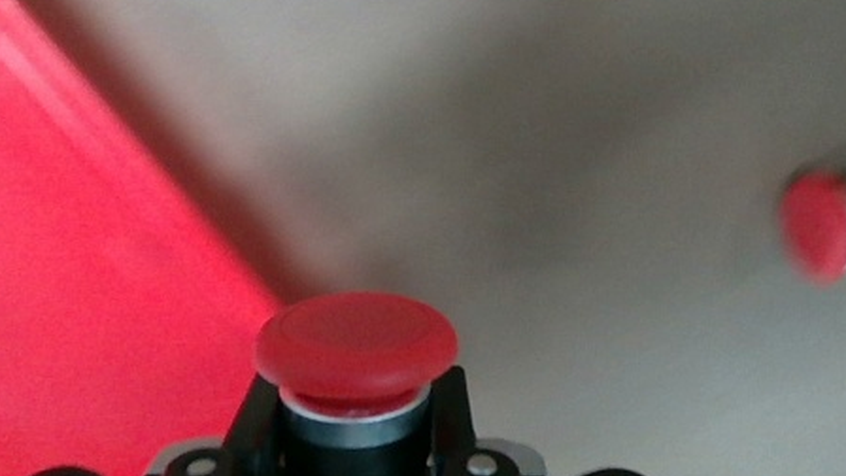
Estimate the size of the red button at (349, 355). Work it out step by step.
Actual span ≈ 3.6 cm
Opposite edges: (255, 355), (457, 355)
Span in pixels = 457 − 255 = 202 px
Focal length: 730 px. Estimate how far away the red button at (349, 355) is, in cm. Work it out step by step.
Depth = focal length × actual span / span in pixels = 730 × 3.6 / 202 = 13.0 cm
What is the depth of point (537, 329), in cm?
30.5
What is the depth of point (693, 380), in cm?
31.4
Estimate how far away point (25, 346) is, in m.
0.311
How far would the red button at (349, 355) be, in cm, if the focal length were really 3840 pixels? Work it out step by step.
Depth = focal length × actual span / span in pixels = 3840 × 3.6 / 202 = 68.4 cm
